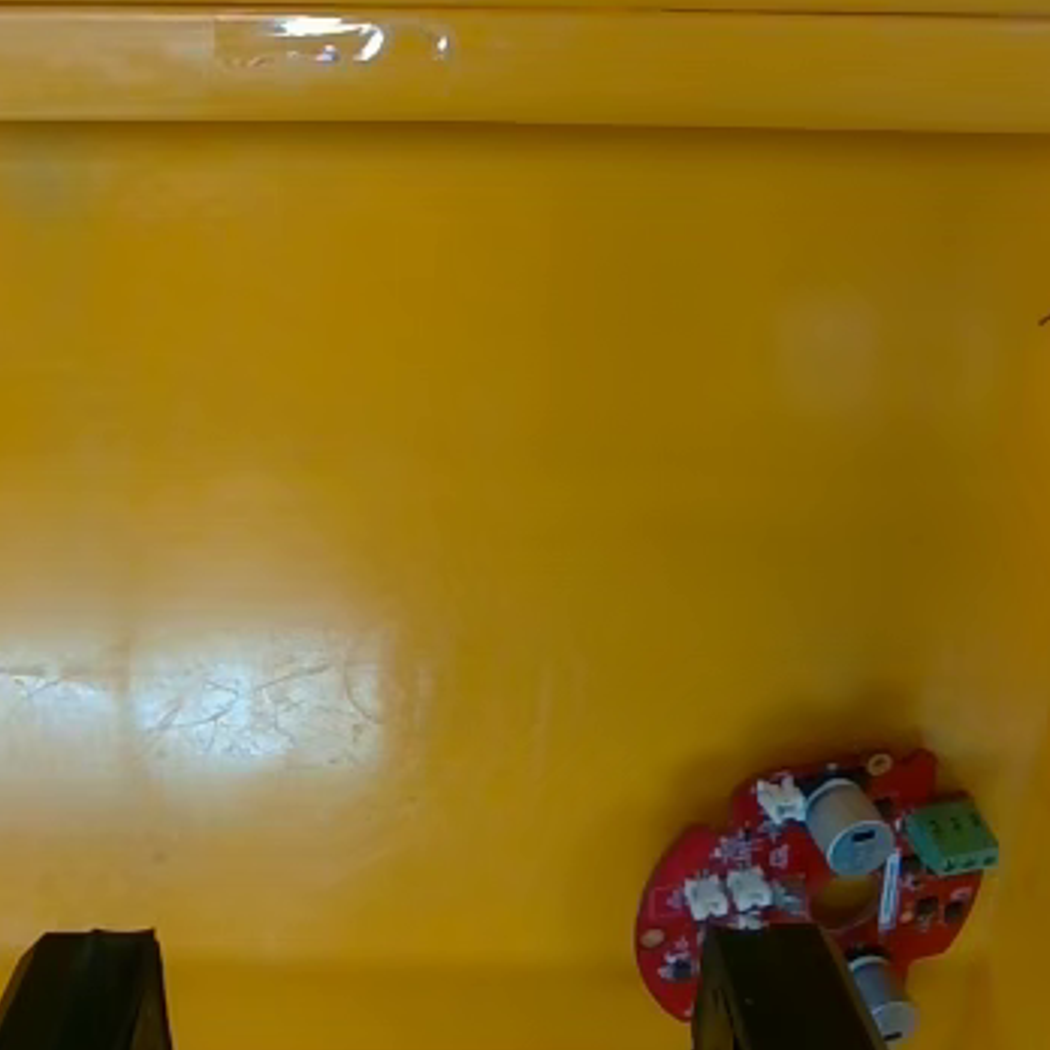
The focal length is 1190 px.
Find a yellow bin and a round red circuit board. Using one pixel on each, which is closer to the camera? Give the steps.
Yellow bin: at (218, 345), depth ~ 24.4 cm
Round red circuit board: at (755, 867), depth ~ 28.1 cm
Compare the depths: 24.4 < 28.1
Closer to the camera: yellow bin
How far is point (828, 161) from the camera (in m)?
0.228
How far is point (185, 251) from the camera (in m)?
0.236
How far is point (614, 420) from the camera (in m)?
0.250
